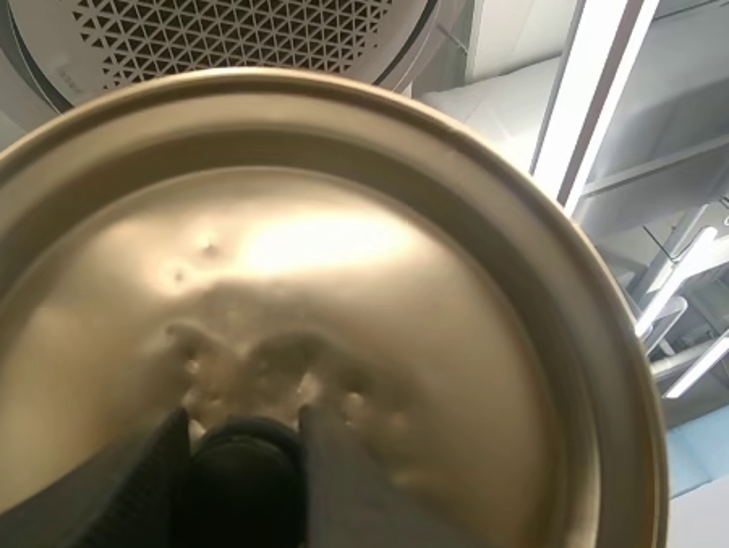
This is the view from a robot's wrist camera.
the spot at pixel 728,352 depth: 582 cm
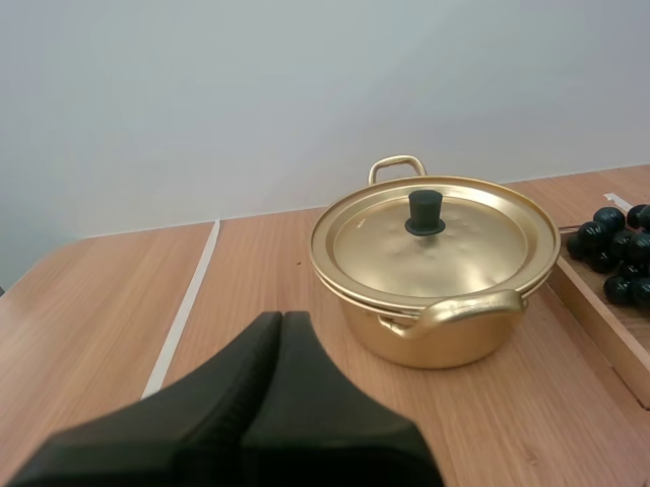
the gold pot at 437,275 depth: 24 cm
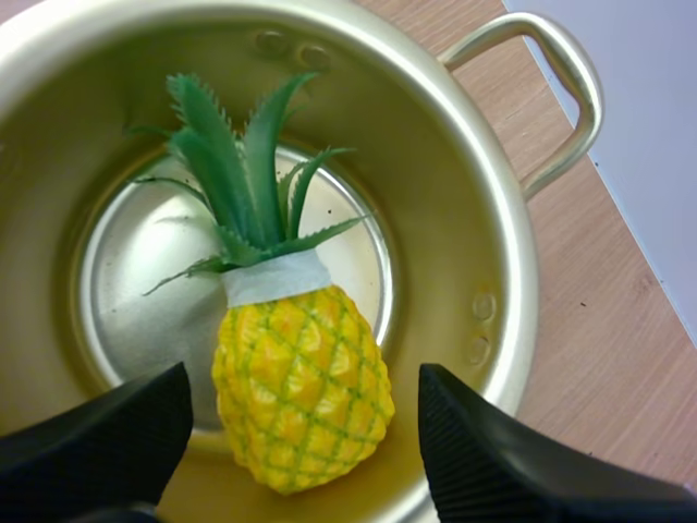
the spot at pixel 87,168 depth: 14 cm
